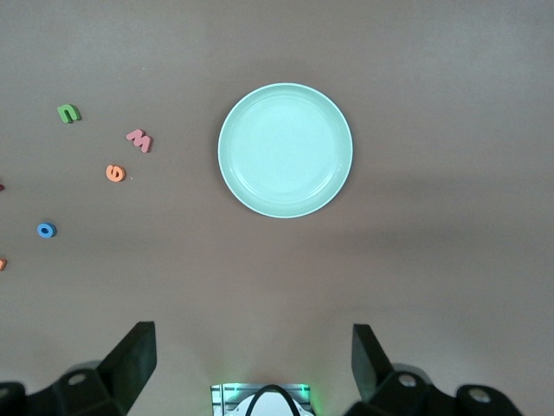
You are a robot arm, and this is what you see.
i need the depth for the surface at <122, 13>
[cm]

45.6 cm

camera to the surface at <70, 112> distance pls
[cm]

48.8 cm

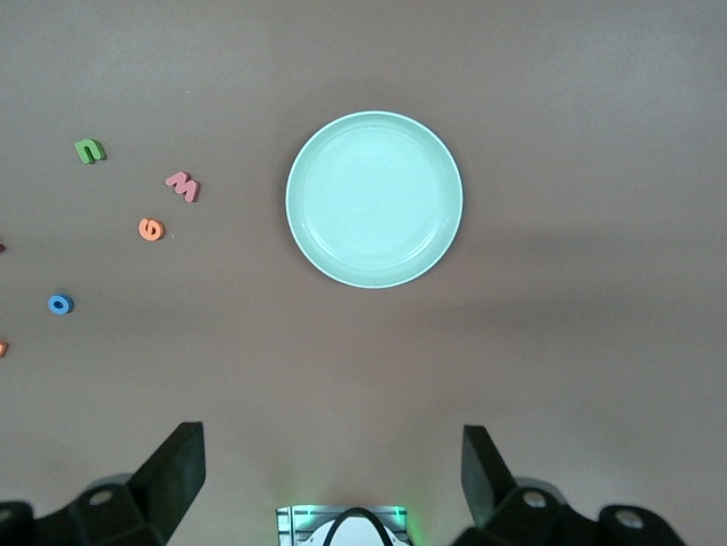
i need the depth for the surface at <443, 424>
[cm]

61.5 cm

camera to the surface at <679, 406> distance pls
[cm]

61.1 cm

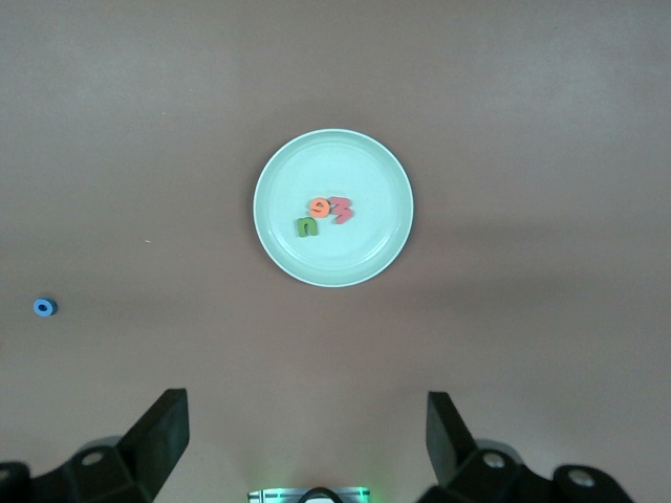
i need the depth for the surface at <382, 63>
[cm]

48.2 cm

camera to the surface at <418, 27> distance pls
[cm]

47.2 cm

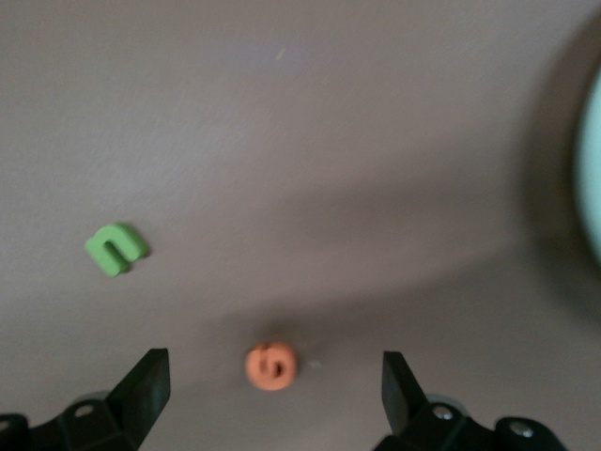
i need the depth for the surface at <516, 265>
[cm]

18.9 cm

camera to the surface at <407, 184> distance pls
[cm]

18.7 cm

